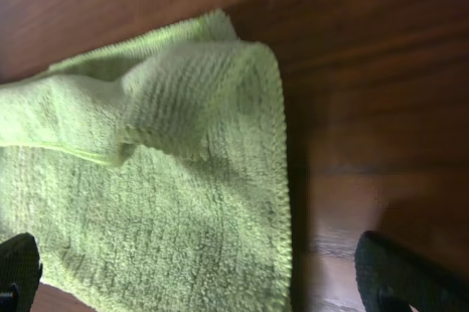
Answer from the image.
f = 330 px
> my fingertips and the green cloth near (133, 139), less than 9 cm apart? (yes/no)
Yes.
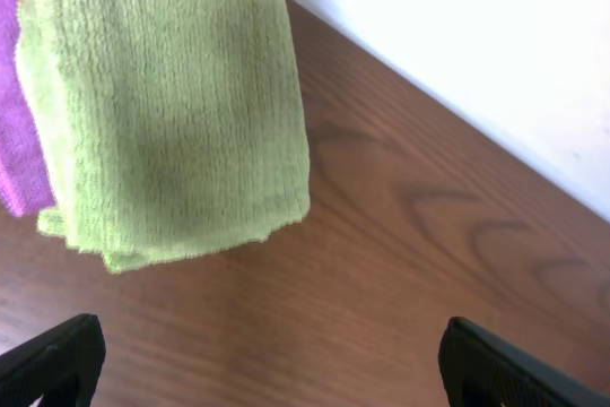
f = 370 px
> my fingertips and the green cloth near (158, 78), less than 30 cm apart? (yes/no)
Yes.
